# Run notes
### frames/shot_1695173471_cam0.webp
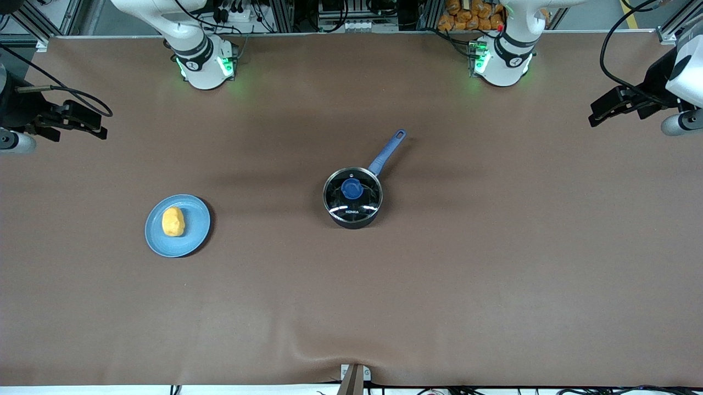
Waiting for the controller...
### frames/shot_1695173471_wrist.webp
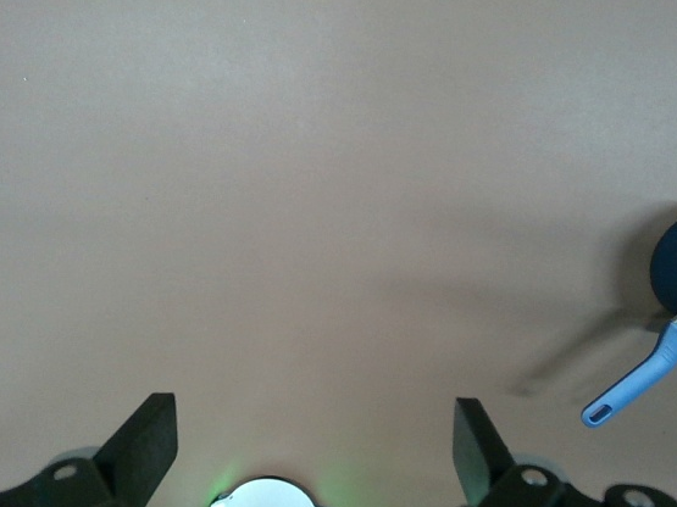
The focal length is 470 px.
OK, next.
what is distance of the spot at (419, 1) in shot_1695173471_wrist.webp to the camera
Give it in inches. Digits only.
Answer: 21.6
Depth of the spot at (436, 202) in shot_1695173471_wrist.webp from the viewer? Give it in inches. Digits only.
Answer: 23.9
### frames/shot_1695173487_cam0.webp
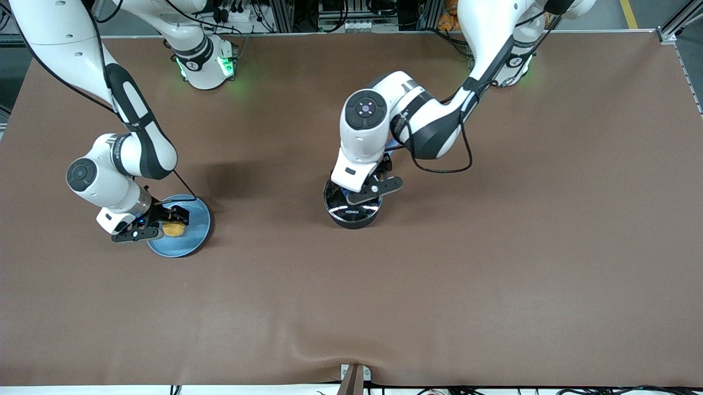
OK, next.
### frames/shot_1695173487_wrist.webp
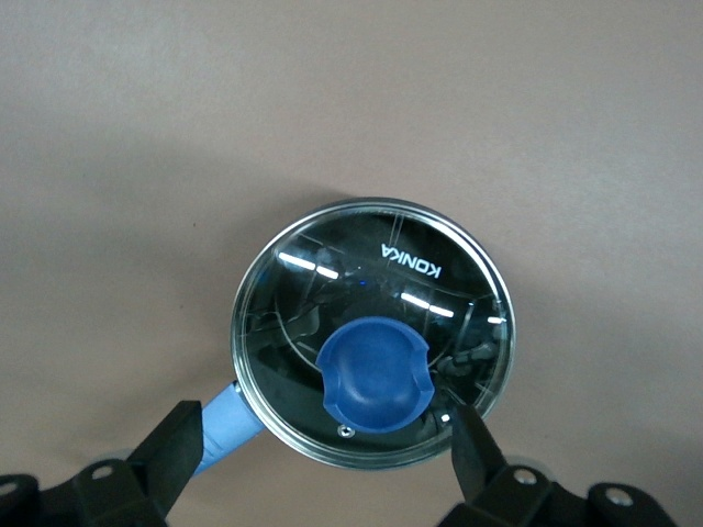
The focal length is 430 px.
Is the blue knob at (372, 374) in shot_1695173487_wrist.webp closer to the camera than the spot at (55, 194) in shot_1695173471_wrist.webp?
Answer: Yes
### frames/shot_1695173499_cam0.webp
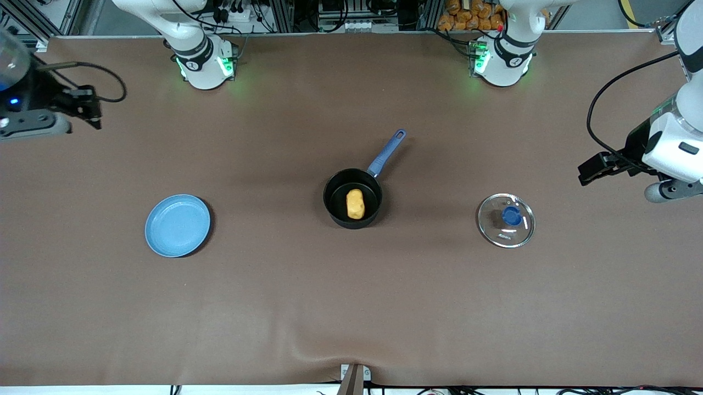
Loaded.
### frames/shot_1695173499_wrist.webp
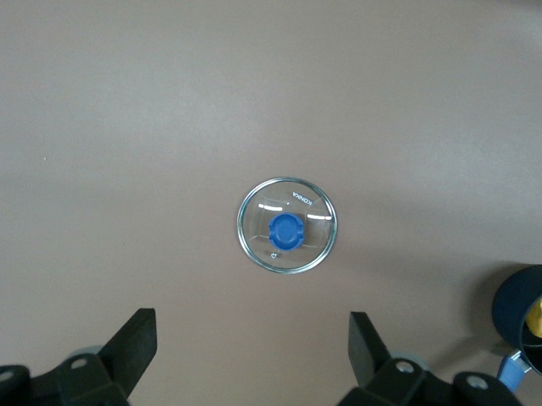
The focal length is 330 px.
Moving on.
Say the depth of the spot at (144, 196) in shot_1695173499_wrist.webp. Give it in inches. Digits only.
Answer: 23.0
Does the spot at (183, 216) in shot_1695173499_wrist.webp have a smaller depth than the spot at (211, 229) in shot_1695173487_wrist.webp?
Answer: No
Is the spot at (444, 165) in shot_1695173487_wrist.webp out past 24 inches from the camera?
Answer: No
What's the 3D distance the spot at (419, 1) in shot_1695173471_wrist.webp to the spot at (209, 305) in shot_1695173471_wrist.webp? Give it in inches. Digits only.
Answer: 18.6
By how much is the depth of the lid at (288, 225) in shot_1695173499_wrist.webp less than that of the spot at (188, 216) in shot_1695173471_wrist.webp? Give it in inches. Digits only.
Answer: 4.0
